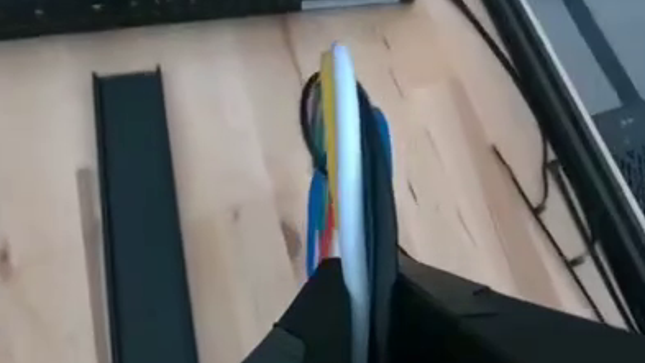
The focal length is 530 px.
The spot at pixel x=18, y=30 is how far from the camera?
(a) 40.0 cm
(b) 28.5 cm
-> (a) 40.0 cm
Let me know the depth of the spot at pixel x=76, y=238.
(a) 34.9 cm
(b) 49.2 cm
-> (a) 34.9 cm
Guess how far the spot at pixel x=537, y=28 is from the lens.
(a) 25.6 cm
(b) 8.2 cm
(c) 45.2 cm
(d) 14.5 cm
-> (c) 45.2 cm
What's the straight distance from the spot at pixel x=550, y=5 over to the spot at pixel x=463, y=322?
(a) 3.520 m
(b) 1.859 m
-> (b) 1.859 m
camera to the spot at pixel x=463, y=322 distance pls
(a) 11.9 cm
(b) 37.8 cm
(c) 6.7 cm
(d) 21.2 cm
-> (c) 6.7 cm
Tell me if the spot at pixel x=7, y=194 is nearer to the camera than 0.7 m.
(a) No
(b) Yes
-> (b) Yes
